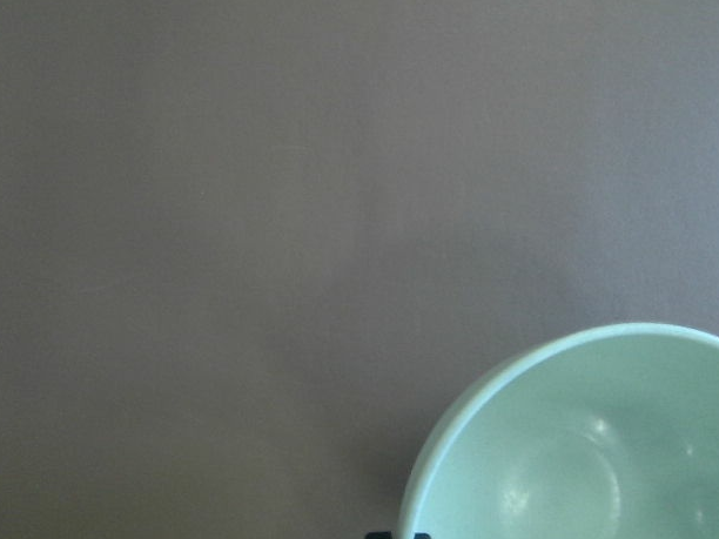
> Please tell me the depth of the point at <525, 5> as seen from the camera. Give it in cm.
22.4 cm
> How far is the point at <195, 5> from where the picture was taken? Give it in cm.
21.2 cm
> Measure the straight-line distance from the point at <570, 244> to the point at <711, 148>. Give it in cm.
7.4 cm
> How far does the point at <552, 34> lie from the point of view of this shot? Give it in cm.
22.4 cm
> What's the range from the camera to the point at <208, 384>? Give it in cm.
20.7 cm
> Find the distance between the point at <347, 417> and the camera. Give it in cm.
21.1 cm
